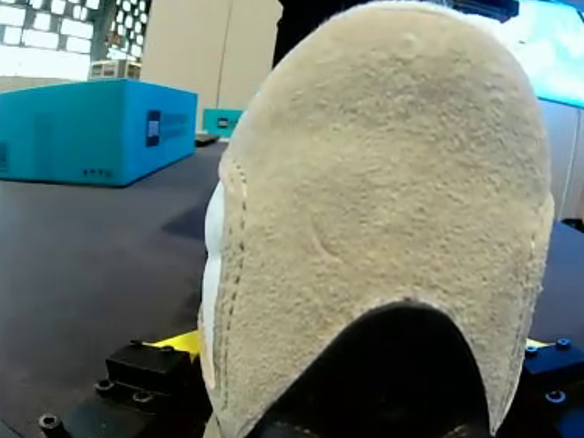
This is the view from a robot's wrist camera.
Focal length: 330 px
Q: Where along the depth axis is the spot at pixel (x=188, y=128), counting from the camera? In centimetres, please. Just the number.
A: 66
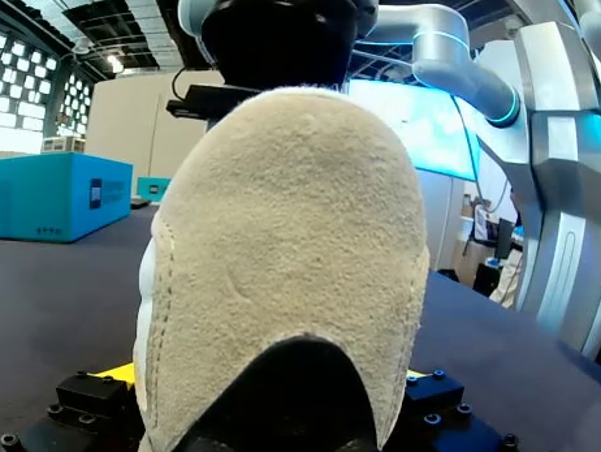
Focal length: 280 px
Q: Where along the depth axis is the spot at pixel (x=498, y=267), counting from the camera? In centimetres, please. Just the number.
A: 196
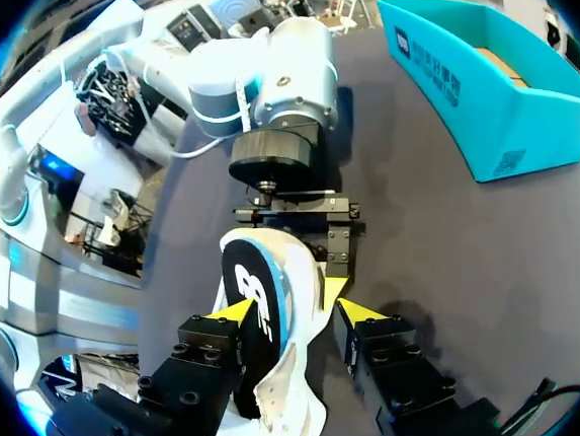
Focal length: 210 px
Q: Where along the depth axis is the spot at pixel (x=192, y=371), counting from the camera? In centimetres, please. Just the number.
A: 6
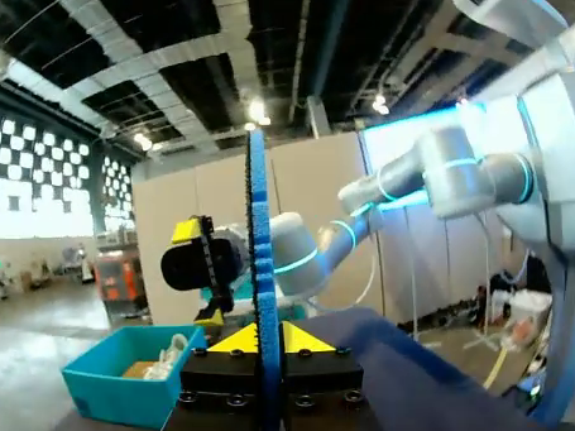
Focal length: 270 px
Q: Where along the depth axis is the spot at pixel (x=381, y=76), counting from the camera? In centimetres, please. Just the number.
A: 574
